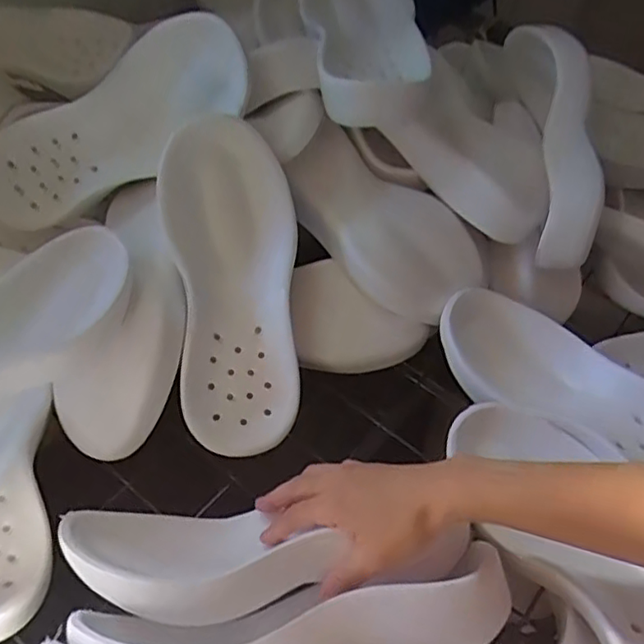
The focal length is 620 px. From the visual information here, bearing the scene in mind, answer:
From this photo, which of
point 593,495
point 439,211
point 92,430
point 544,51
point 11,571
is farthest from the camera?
point 544,51

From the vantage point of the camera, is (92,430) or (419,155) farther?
(419,155)

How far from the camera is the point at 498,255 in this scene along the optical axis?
636 millimetres

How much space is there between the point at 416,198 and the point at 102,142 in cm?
32.5

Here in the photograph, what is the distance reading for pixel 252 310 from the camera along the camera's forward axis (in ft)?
1.933

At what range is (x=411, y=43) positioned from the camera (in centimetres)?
64.7

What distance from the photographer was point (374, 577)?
414 mm

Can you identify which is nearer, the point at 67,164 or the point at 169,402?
the point at 169,402

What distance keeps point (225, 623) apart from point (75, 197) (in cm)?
45.4

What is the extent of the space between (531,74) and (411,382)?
425 mm

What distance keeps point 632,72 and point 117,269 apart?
2.187 feet

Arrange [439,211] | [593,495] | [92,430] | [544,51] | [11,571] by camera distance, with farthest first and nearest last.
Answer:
[544,51], [439,211], [92,430], [11,571], [593,495]

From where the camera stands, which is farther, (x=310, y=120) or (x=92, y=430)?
(x=310, y=120)

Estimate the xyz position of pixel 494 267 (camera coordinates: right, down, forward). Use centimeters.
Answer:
(17.8, -5.6, 63.6)

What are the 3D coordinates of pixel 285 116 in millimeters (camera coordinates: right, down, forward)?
(-37, -209, 634)

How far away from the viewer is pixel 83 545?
436 millimetres

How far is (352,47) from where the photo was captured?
2.391 ft

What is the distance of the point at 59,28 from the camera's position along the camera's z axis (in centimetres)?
72.7

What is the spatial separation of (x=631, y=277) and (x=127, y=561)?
1.932ft

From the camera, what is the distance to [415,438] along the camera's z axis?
62.8cm

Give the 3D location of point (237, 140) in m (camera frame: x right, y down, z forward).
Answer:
(-0.076, -0.164, 0.565)

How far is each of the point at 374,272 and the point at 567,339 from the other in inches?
7.76

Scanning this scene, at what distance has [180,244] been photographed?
571mm
